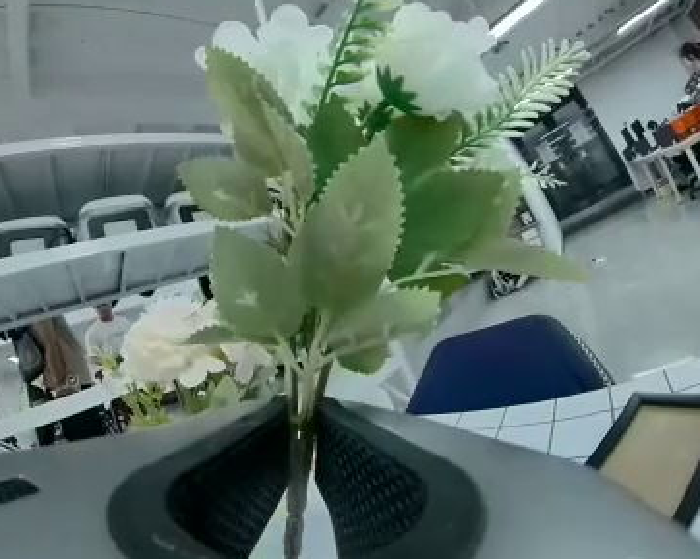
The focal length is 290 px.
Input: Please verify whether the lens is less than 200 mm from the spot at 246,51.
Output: yes
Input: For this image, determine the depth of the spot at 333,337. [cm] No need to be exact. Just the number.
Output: 10
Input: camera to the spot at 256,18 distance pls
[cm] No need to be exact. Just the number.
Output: 149
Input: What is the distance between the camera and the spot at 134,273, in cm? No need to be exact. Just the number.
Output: 102
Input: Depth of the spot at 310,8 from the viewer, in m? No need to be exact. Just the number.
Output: 1.61
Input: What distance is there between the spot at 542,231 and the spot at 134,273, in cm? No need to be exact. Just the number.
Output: 477
